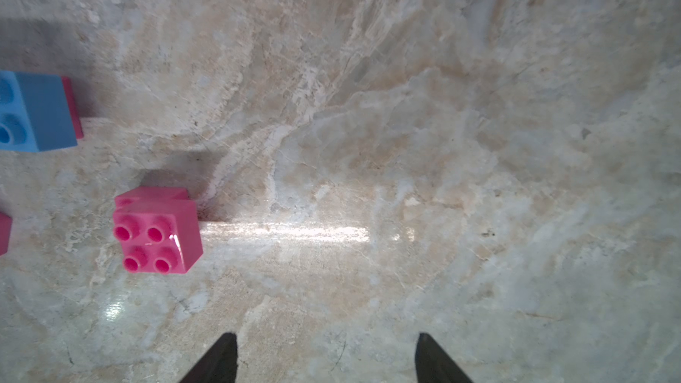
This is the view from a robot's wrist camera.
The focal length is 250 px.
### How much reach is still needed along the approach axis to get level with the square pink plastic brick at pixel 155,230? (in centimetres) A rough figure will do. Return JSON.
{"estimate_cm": 4}

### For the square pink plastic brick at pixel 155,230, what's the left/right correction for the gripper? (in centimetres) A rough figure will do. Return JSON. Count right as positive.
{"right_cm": -9}

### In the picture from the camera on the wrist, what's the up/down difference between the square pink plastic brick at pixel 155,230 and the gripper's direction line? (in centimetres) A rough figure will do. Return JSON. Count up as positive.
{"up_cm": 2}

